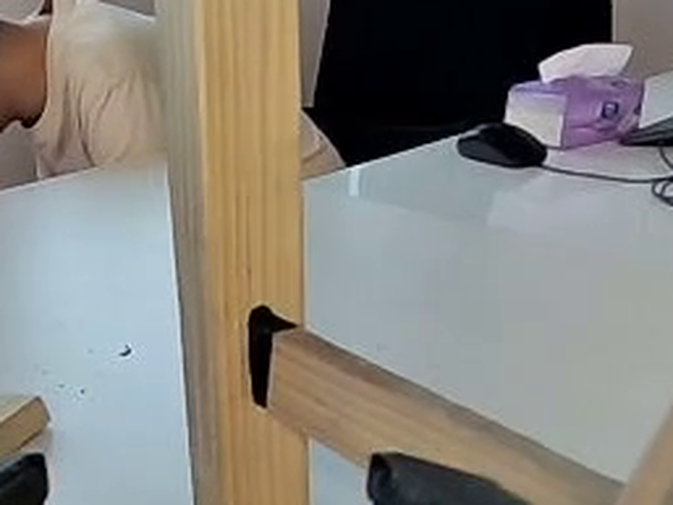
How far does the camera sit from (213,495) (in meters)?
0.21

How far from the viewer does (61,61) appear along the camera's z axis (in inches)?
41.96

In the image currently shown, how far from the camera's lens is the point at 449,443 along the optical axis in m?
0.17

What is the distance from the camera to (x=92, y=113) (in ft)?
3.47

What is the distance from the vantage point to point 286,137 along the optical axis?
20.2 cm

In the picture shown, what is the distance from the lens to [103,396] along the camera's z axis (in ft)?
1.48

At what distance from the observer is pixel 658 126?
3.148 ft

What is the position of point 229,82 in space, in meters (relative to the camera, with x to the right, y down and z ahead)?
(-0.025, -0.038, 0.191)

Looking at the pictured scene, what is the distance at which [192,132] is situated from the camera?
192 millimetres

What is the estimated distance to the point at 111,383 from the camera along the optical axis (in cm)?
46.9

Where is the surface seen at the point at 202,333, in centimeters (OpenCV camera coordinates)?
(-3.4, 2.0, 20.2)

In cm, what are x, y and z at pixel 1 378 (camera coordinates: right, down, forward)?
(-21.0, 7.6, 47.5)

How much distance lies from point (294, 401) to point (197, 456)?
37mm
